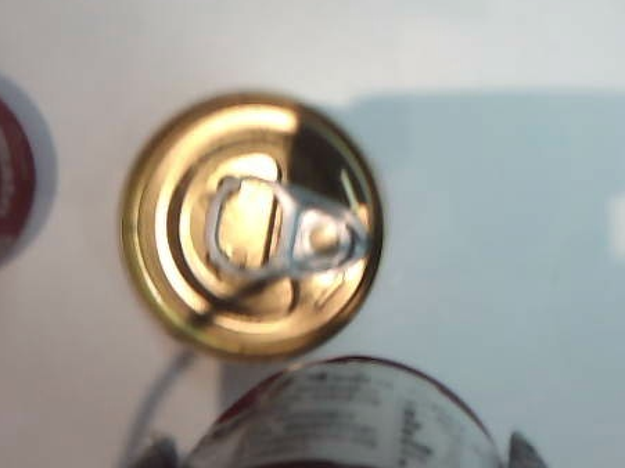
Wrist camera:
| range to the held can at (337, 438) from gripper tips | 22 mm |
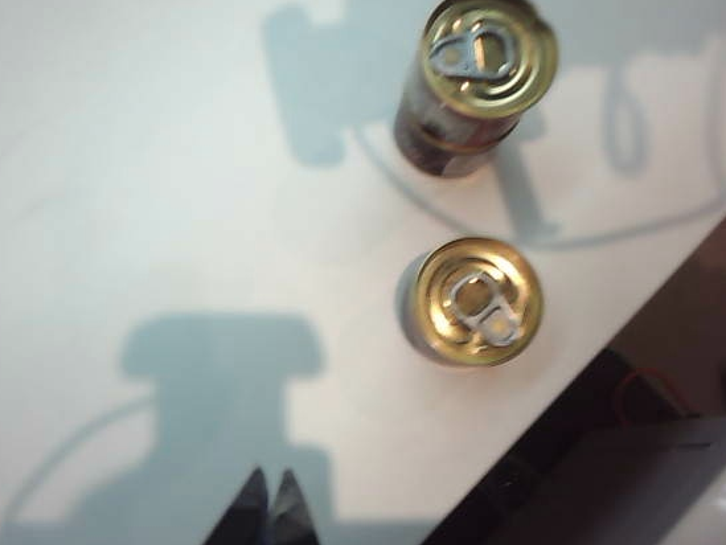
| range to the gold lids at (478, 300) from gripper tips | 172 mm |
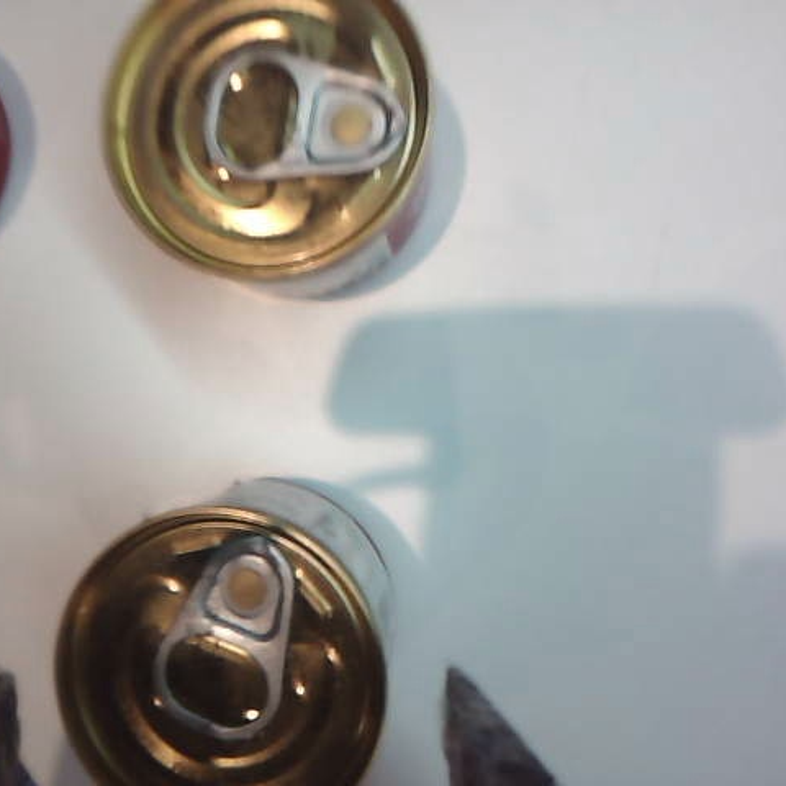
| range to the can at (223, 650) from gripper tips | 26 mm |
